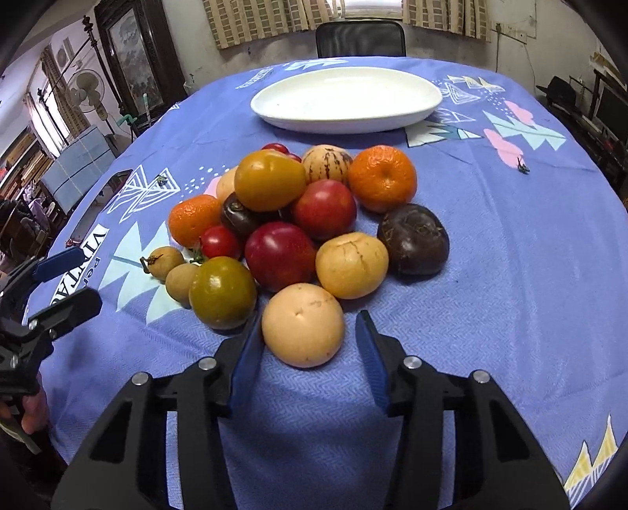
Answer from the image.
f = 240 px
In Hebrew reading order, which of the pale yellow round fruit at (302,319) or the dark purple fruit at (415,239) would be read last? The pale yellow round fruit.
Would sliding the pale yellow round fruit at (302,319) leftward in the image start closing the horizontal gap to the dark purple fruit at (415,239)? No.
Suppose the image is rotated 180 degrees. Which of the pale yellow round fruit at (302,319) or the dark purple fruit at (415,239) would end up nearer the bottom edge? The dark purple fruit.
